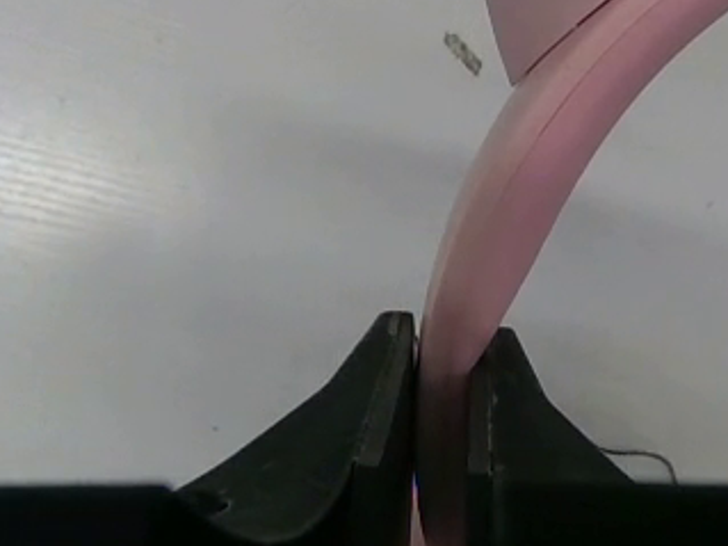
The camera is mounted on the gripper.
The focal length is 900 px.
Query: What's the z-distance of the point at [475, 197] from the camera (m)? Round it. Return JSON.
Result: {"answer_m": 0.12}
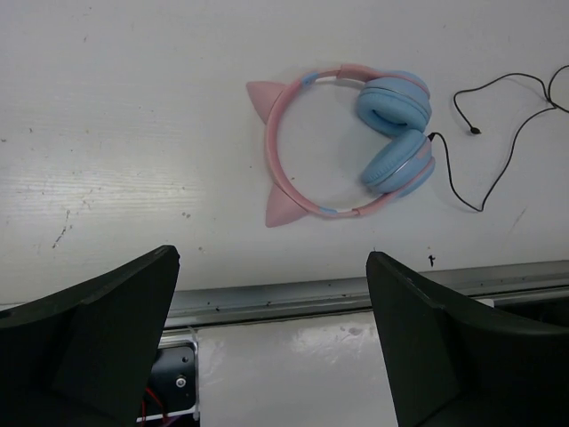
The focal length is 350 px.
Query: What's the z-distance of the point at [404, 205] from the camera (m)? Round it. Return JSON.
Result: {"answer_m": 0.46}
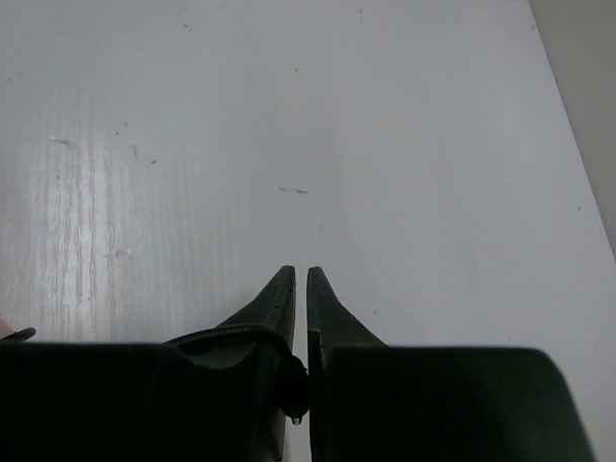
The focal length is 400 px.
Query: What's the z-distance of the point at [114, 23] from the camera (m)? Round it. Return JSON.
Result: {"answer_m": 0.18}
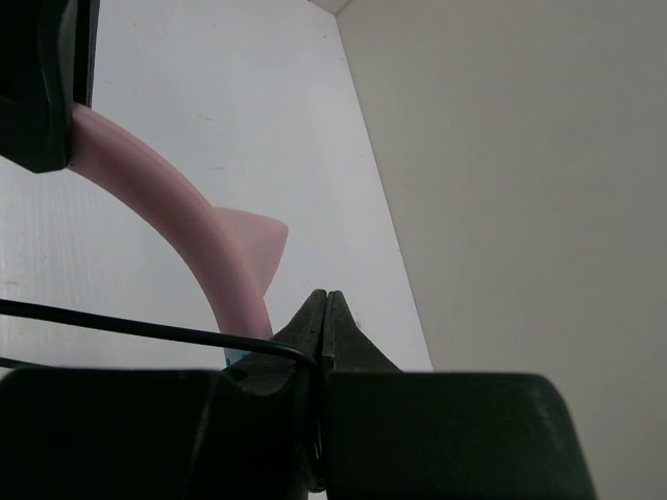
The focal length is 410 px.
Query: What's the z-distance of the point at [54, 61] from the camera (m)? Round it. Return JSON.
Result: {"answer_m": 0.09}
